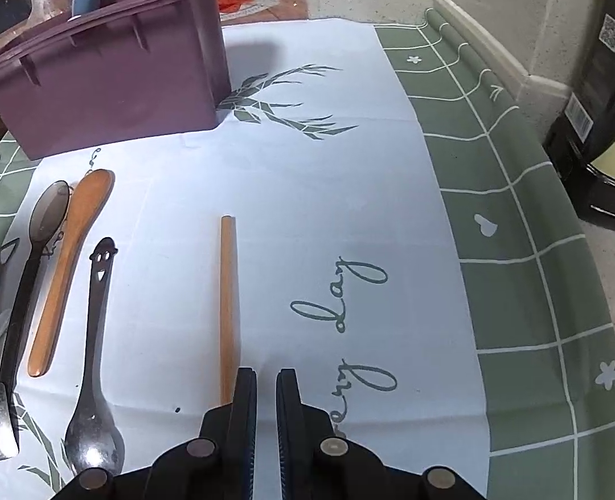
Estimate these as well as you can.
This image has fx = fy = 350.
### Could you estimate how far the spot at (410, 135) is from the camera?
8.7 inches.

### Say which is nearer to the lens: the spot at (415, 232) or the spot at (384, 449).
The spot at (384, 449) sits closer.

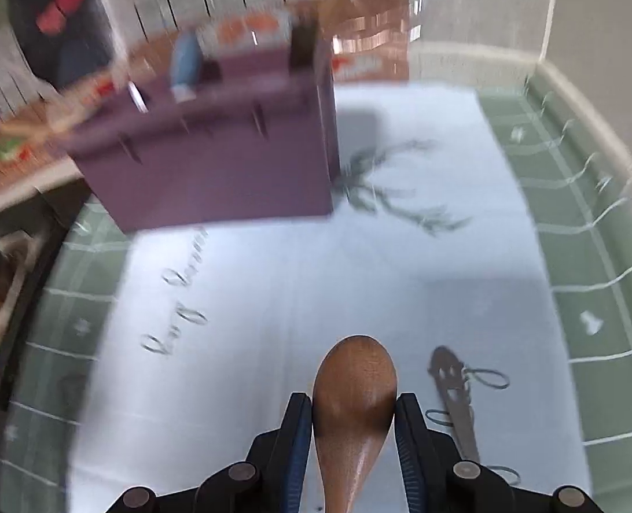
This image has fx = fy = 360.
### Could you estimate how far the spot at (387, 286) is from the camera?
7.9 inches.

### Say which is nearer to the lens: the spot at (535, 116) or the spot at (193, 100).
The spot at (193, 100) sits closer.

